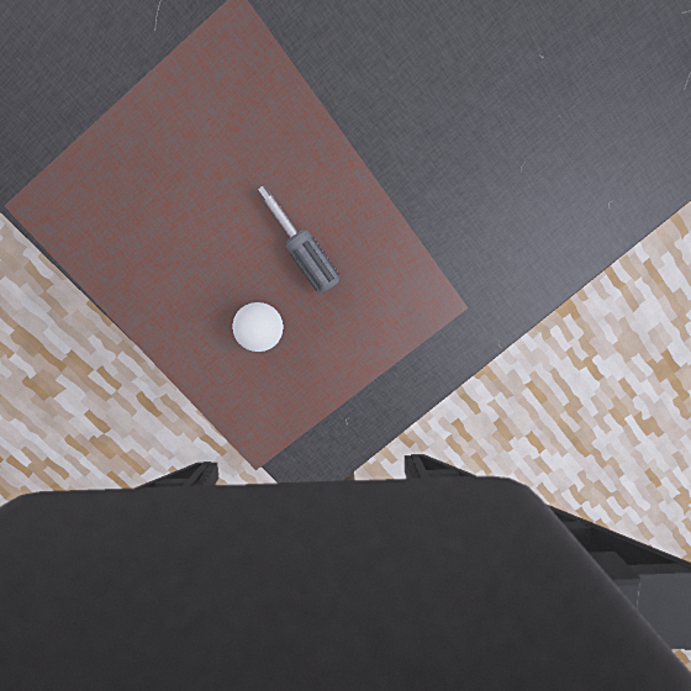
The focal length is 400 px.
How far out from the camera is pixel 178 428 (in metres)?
1.044

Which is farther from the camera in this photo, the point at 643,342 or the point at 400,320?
the point at 643,342

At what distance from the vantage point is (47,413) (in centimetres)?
101.8

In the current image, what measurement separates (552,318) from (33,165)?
1066 millimetres

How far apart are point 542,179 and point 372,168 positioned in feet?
0.500

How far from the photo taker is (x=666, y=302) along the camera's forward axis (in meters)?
1.037

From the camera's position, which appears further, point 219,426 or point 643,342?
point 643,342

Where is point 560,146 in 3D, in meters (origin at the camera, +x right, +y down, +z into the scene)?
(0.188, -0.174, 0.346)

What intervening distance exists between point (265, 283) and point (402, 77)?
207 mm

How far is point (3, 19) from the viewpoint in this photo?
30.6 cm

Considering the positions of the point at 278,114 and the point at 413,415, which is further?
the point at 413,415

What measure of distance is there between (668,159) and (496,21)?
0.194m

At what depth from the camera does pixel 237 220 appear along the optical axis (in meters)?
0.345

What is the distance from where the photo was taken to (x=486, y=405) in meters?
1.073

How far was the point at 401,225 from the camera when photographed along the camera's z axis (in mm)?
353

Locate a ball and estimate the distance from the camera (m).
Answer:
[257, 327], 0.324 m

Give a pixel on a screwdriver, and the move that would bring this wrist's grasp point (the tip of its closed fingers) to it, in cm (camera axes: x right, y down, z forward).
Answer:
(304, 248), offset (-2.5, -11.3, 22.4)

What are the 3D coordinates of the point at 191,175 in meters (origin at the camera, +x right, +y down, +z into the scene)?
(-0.130, -0.144, 0.336)

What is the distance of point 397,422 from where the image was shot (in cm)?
39.4
